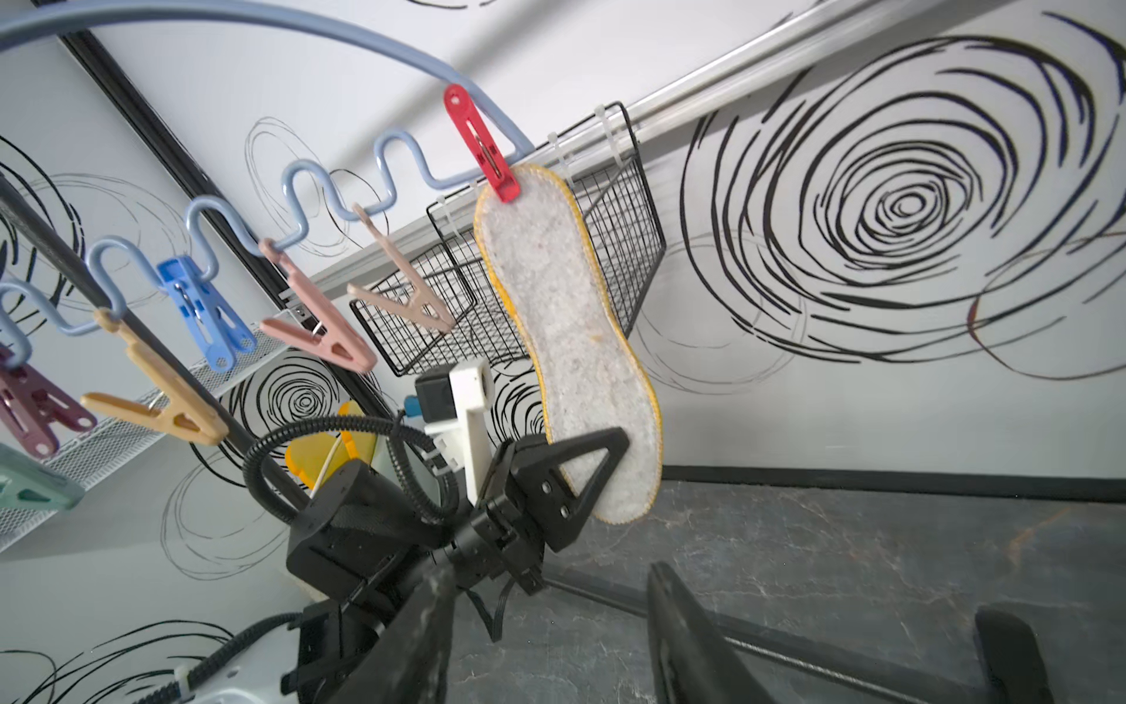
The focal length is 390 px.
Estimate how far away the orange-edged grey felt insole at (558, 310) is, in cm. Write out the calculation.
Physical span: about 21.0 cm
Endpoints: (513, 200), (641, 515)
Span in the image = sqrt((641 - 513)^2 + (515 - 200)^2) = 340 px
Distance from the camera = focal length * physical span / span in the image = 390 * 21.0 / 340 = 24.1 cm
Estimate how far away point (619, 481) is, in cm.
27.1
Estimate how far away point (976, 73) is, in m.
0.263
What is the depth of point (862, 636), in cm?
31.3
